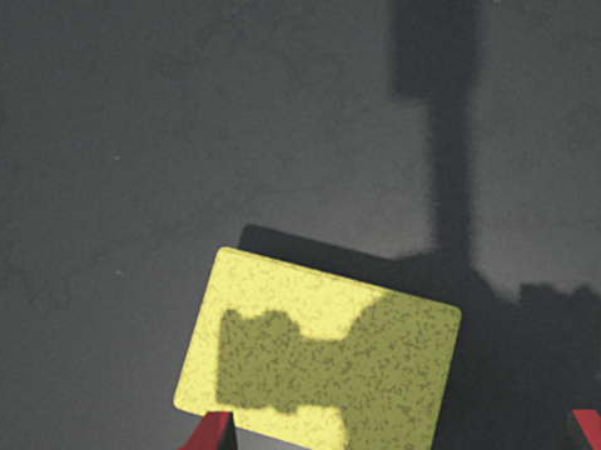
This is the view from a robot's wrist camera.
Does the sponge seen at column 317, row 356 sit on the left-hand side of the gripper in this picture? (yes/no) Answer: Yes
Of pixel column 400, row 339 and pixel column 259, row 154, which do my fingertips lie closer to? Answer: Pixel column 400, row 339
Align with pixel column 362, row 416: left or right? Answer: Left
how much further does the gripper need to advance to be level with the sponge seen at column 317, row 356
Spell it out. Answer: Six centimetres
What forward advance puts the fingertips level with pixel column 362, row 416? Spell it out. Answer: Four centimetres
